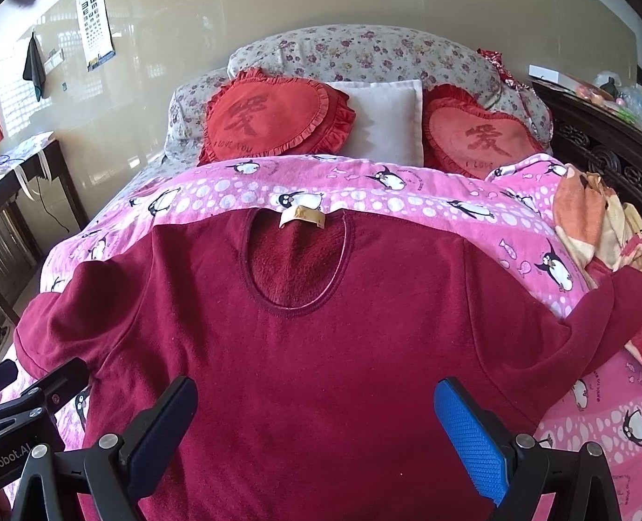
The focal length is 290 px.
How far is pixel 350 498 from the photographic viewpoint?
0.437 ft

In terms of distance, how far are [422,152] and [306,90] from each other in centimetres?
34.9

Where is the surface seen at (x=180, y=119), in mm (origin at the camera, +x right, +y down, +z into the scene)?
(-443, -474, 777)

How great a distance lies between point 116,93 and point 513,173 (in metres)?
1.546

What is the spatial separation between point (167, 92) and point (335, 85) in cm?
80.4

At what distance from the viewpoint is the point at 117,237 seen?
0.320 metres

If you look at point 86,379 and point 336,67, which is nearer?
point 86,379

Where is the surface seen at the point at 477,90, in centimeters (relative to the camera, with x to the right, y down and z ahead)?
(50.7, -57.7, 71.7)

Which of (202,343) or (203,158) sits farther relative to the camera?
(203,158)

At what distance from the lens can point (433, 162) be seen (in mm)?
743

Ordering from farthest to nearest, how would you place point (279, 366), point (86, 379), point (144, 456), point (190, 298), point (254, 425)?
point (190, 298) → point (279, 366) → point (254, 425) → point (86, 379) → point (144, 456)

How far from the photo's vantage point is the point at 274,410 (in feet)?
0.608

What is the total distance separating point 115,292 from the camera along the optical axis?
0.243 meters

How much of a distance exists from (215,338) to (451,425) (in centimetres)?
20.0

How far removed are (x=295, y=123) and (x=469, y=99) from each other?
1.883 ft

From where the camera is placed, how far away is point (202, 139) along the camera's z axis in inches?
32.43

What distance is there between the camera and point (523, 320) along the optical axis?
7.60 inches

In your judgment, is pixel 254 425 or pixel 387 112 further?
pixel 387 112

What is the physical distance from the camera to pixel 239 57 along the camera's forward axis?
73.2 centimetres

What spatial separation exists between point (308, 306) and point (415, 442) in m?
0.135

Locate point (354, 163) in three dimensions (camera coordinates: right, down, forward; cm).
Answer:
(4.8, -14.2, 39.8)

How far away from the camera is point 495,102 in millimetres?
731

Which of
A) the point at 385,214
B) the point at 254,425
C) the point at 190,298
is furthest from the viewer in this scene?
the point at 385,214
